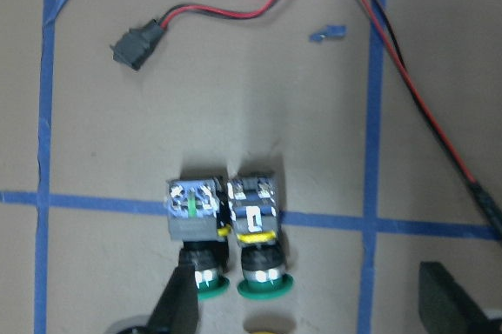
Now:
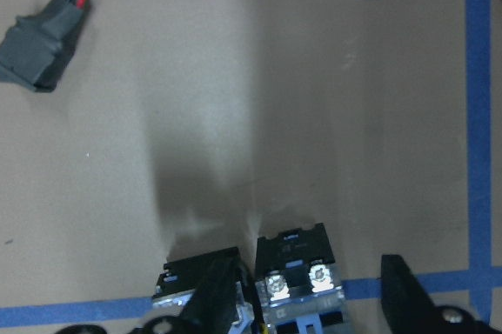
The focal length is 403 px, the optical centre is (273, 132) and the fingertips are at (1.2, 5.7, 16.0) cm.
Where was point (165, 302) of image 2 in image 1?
[173, 185]
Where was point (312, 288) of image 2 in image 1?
[258, 193]
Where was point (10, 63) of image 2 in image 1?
[121, 50]
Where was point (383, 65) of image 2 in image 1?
[319, 83]
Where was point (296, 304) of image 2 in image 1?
[248, 201]
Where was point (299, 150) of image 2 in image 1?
[268, 125]
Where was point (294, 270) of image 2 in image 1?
[250, 181]
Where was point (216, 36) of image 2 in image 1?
[230, 54]
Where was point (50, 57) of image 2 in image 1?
[142, 50]
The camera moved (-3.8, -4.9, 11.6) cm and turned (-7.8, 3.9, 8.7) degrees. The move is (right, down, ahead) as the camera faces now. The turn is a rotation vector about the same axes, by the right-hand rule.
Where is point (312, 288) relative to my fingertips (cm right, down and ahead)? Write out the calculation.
Match in image 1: (258, 193)
Lens distortion: small
Corrected for the turn = (258, 193) rotated by (7.8, -3.9, -8.7) degrees = (236, 142)
Shift in y = 142 - 288 = -146 px
Pixels from centre = 142 - 132 = 10 px
Depth = (focal length * move down - pixels from centre * move ahead) / shift = (403 * (-4.9) - 10 * 11.6) / (-146) = (-1974.7 - 116) / (-146) = -2090.7 / (-146) = 14.3 cm
Right of the camera = (x - centre x) * depth / focal length = (312 - 273) * 14.3 / 403 = 1.4 cm
Down from the camera = (y - centre y) * depth / focal length = (288 - 132) * 14.3 / 403 = 5.5 cm
Offset = (right, down, depth) - fingertips = (1.4, 5.5, 14.3) - (1.2, 5.7, 16.0) = (0.2, -0.2, -1.7) cm
Between the fingers? yes
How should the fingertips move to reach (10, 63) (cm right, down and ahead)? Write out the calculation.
Match in image 1: (121, 50)
Lens distortion: small
Corrected for the turn = (121, 50) rotated by (7.8, -3.9, -8.7) degrees = (67, 16)
Shift in x = 67 - 10 = 57 px
Pixels from centre = 67 - 273 = -206 px
Depth = (focal length * move right - pixels from centre * move ahead) / shift = (403 * (-3.8) - (-206) * 11.6) / 57 = (-1531.4 - (-2389.6)) / 57 = 858.2 / 57 = 15.1 cm
Right of the camera = (x - centre x) * depth / focal length = (10 - 273) * 15.1 / 403 = -9.9 cm
Down from the camera = (y - centre y) * depth / focal length = (63 - 132) * 15.1 / 403 = -2.6 cm
Offset = (right, down, depth) - fingertips = (-9.9, -2.6, 15.1) - (1.2, 5.7, 16.0) = (-11.1, -8.3, -0.9) cm
Between the fingers? no
